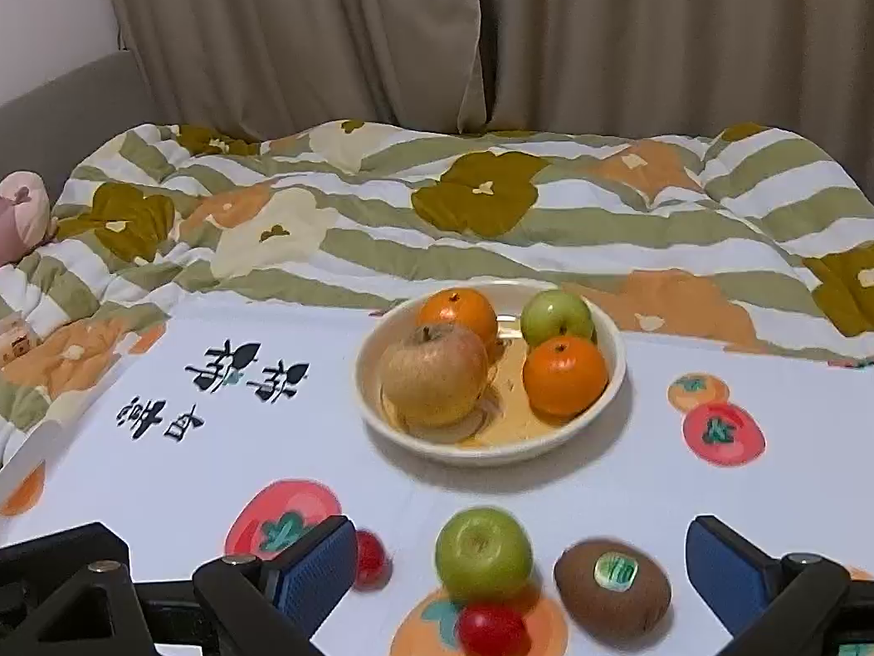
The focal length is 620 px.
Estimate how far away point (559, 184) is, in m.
1.023
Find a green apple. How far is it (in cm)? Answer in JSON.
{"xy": [482, 548], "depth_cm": 30.9}
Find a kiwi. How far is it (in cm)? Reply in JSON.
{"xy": [612, 585], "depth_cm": 29.2}
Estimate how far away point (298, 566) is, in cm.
10.3
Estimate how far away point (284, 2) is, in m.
1.286
